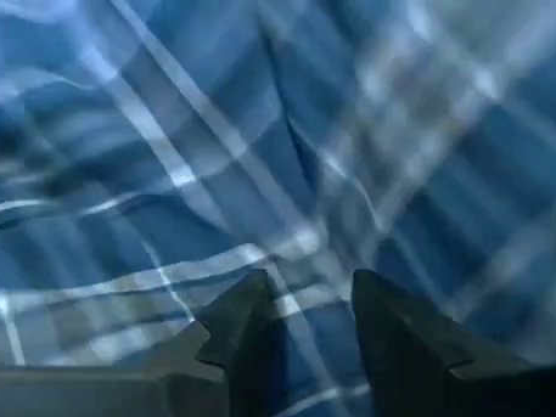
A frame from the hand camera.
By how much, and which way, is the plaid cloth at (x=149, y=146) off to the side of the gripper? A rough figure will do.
Left by 5 cm.
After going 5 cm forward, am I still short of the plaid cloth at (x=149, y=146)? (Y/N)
N.
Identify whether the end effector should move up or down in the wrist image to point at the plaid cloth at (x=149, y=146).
Up.
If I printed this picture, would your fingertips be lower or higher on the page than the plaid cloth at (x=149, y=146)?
Lower.
